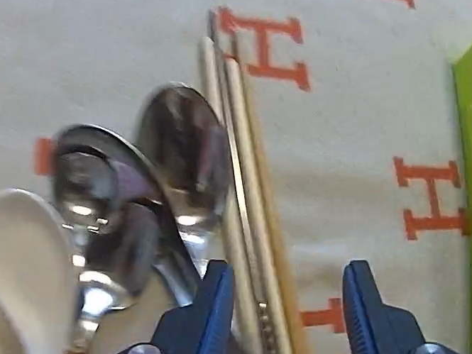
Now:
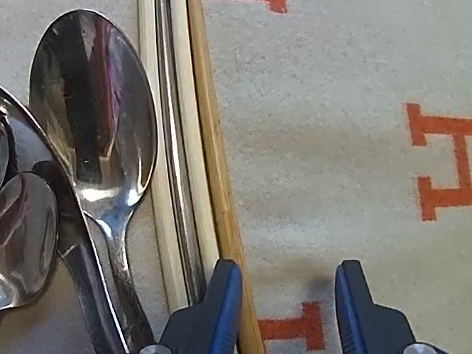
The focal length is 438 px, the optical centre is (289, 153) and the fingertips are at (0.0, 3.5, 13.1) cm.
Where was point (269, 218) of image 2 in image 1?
[304, 237]
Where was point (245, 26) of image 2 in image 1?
[281, 100]
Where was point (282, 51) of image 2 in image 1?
[307, 119]
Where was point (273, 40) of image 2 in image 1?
[301, 110]
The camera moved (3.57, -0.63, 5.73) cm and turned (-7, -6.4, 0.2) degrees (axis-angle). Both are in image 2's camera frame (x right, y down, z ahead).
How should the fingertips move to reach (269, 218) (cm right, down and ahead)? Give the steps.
In image 1: (304, 237)
Lens distortion: small
With the camera's turn undone = (304, 237) rotated by (7, 6.4, -0.2) degrees = (353, 183)
Shift in x = 353 - 269 = 84 px
Pixels from centre = 353 - 289 = 64 px
Depth = (focal length × move right - pixels from centre × move ahead) / shift = (438 × 3.57 - 64 × 5.73) / 84 = (1563.66 - 366.72) / 84 = 1196.94 / 84 = 14.2 cm
Right of the camera = (x - centre x) × depth / focal length = (269 - 289) × 14.2 / 438 = -0.6 cm
Down from the camera = (y - centre y) × depth / focal length = (218 - 153) × 14.2 / 438 = 2.1 cm
From the fingertips = (right, down, depth) - fingertips = (-0.6, 2.1, 14.2) - (0.0, 3.5, 13.1) = (-0.6, -1.4, 1.1) cm
Between the fingers? maybe
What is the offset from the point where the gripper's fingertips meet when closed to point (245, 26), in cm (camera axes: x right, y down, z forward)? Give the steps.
In image 1: (281, 100)
Lens distortion: small
With the camera's turn undone = (281, 100) rotated by (7, 6.4, -0.2) degrees = (330, 44)
Shift in x = 330 - 245 = 85 px
Pixels from centre = 330 - 289 = 41 px
Depth = (focal length × move right - pixels from centre × move ahead) / shift = (438 × 3.57 - 41 × 5.73) / 85 = (1563.66 - 234.93) / 85 = 1328.73 / 85 = 15.6 cm
Right of the camera = (x - centre x) × depth / focal length = (245 - 289) × 15.6 / 438 = -1.6 cm
Down from the camera = (y - centre y) × depth / focal length = (26 - 153) × 15.6 / 438 = -4.5 cm
From the fingertips = (right, down, depth) - fingertips = (-1.6, -4.5, 15.6) - (0.0, 3.5, 13.1) = (-1.6, -8.0, 2.5) cm
Between the fingers? no
